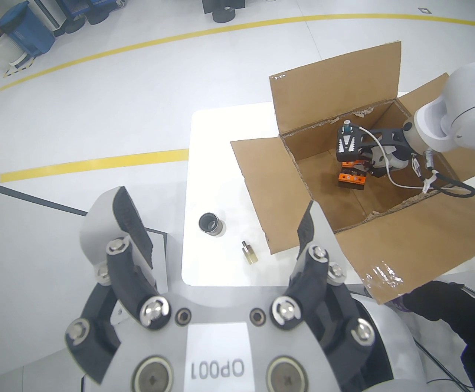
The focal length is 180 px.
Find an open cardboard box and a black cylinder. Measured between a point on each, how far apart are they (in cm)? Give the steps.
Open cardboard box: pixel (382, 77), depth: about 32.9 cm
Black cylinder: pixel (210, 224), depth: about 44.5 cm
Difference across the image: about 46.7 cm
Depth difference = 44.5 - 32.9 = 11.6 cm
Distance = sqrt(difference across the image^2 + depth difference^2) = sqrt(46.7^2 + 11.6^2) = 48.1 cm
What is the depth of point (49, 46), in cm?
219.6
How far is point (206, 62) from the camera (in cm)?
164.5
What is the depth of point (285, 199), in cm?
33.5
